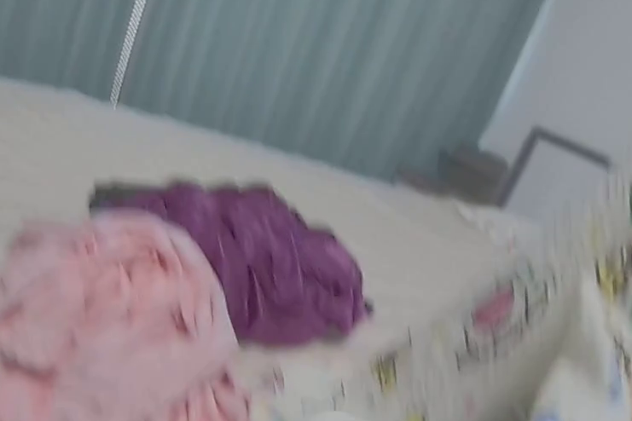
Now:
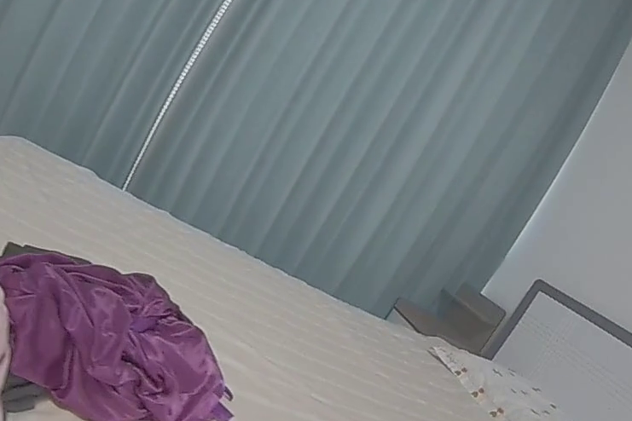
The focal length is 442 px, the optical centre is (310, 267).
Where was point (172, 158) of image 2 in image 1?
[155, 60]
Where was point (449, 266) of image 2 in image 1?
[443, 125]
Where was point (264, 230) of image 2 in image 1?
[263, 118]
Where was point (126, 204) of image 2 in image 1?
[137, 117]
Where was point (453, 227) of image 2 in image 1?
[444, 85]
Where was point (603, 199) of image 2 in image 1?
[589, 43]
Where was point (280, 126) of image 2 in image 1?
[261, 8]
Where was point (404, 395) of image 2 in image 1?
[461, 255]
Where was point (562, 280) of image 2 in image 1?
[558, 123]
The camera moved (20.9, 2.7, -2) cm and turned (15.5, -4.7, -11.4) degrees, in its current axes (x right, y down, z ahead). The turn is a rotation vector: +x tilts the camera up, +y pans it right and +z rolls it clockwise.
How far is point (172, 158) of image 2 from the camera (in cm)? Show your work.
Same point in image 1: (155, 60)
Lens distortion: too large to triangulate
Estimated depth ~ 156.1 cm
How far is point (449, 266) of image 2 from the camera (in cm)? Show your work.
Same point in image 1: (443, 125)
Lens distortion: too large to triangulate
Estimated depth ~ 200.3 cm
